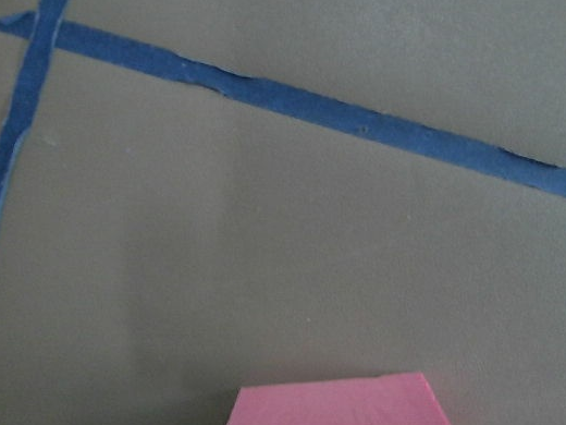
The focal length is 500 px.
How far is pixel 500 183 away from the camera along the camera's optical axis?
167 millimetres

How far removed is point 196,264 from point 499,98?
0.384 feet

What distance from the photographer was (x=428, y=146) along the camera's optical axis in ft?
0.551

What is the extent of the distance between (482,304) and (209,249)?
9.5 centimetres

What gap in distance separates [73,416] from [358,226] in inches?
4.69

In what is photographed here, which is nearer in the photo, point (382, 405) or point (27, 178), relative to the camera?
point (382, 405)

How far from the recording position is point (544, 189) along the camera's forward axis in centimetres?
16.6

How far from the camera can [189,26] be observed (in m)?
0.172

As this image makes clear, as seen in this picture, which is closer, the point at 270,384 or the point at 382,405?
the point at 382,405

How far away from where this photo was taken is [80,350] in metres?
0.178

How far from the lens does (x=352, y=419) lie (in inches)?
5.63

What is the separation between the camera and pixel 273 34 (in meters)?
0.170

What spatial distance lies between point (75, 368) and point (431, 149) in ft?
0.472

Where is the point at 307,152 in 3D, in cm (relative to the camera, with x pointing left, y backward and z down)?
(-0.8, -17.1, -2.1)

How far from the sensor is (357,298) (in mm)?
172

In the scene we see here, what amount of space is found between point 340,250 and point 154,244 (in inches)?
2.52

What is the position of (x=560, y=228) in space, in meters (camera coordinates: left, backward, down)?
(-0.094, -0.166, 0.005)

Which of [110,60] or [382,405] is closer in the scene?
[382,405]

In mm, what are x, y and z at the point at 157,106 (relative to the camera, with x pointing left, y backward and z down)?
(43, -173, -36)

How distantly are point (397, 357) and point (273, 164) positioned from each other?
7.9cm

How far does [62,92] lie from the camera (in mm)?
175
